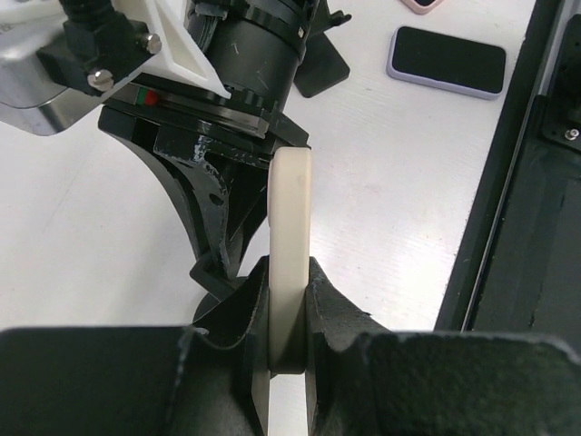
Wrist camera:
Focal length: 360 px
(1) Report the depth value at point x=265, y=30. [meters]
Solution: 0.154 m
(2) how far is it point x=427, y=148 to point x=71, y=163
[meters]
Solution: 0.426 m
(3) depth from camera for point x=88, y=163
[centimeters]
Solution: 41.2 cm
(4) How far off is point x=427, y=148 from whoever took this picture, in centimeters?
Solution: 44.0 cm
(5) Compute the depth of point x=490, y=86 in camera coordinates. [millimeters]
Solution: 451 mm
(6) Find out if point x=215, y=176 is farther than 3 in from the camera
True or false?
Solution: true
